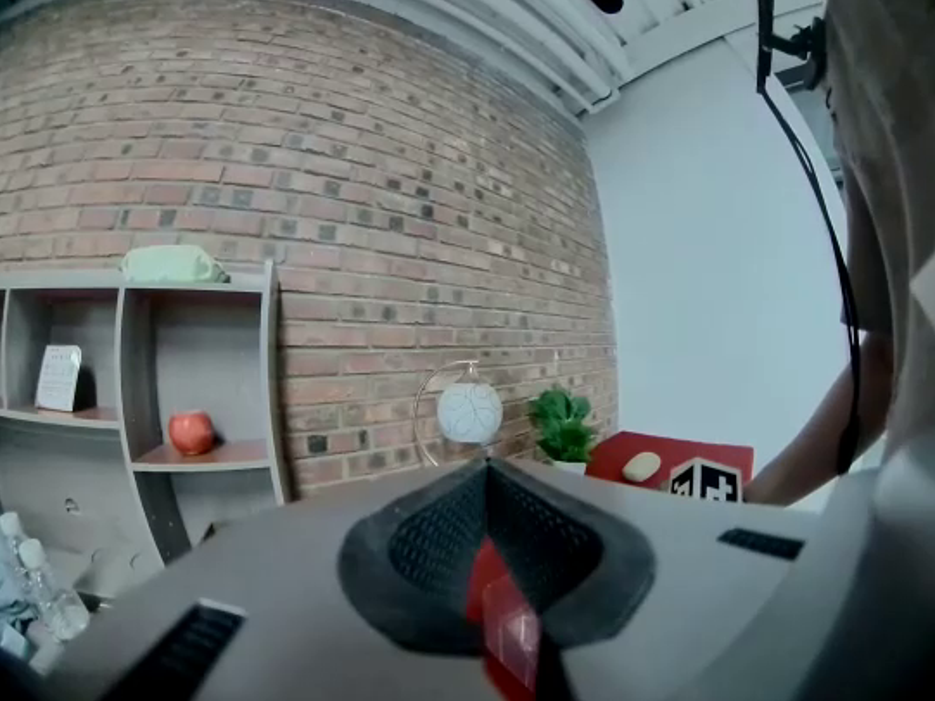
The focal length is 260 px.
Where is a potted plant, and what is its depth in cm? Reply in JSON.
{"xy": [564, 423], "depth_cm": 72.4}
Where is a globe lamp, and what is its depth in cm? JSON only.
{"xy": [470, 408], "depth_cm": 46.9}
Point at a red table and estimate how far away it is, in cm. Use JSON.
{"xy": [664, 448], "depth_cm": 89.9}
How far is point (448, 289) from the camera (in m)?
0.71
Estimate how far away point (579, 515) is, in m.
0.06
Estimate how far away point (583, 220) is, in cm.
121.5
